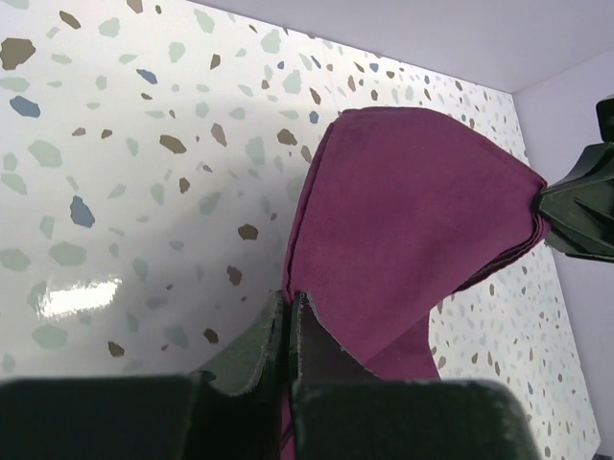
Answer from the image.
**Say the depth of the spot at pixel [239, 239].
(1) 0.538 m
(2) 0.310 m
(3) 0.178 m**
(2)

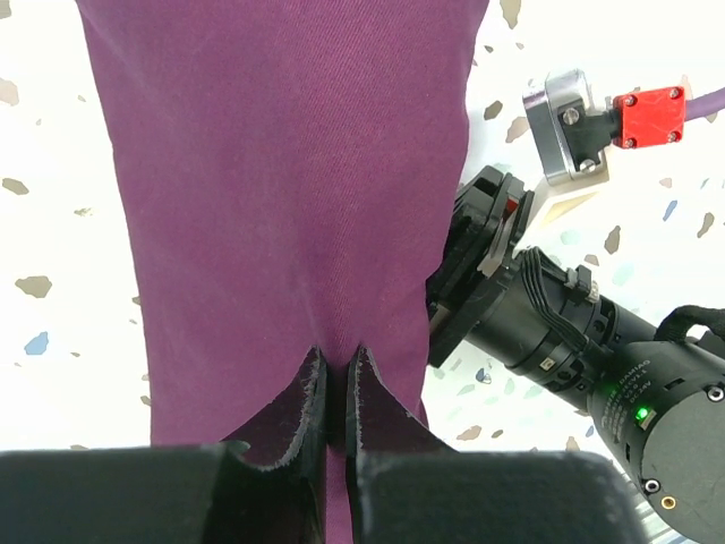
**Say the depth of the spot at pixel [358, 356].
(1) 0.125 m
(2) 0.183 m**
(1)

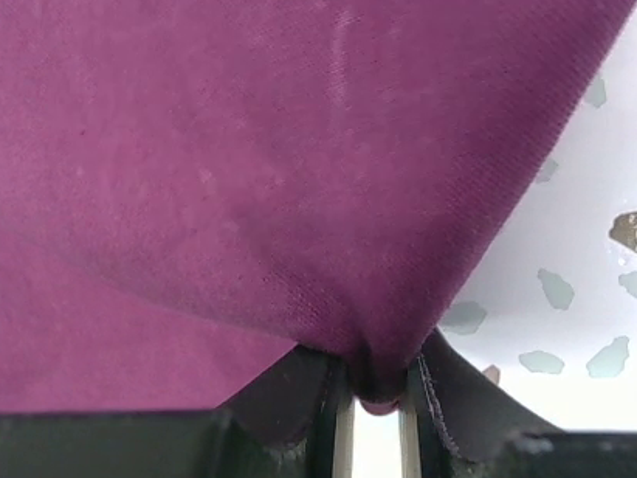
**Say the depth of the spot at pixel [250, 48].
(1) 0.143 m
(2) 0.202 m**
(1)

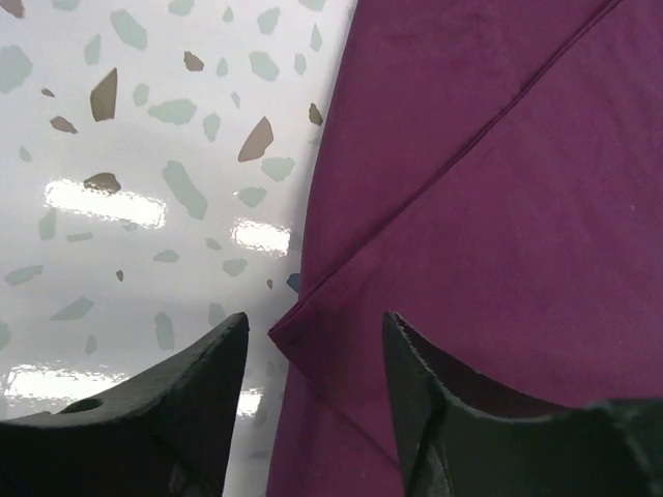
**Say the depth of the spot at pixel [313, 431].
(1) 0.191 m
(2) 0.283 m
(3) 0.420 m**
(1)

